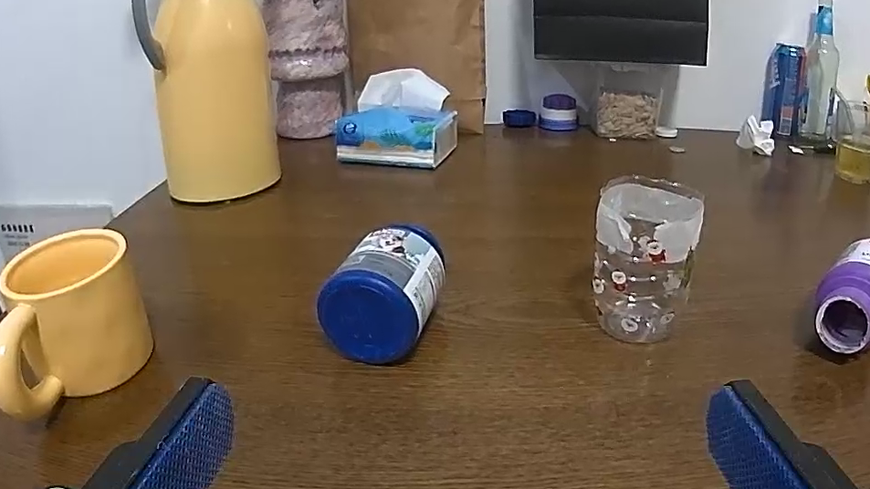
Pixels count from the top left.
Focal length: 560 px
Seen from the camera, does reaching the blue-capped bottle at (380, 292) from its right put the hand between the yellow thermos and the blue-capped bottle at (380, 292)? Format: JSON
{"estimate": "no"}
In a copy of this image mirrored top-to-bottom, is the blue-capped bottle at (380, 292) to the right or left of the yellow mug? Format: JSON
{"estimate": "right"}
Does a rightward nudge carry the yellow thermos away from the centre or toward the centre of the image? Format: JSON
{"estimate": "toward the centre"}
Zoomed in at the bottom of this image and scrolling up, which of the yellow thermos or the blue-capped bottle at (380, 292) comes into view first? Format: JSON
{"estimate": "the blue-capped bottle"}
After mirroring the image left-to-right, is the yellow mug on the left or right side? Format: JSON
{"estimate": "right"}
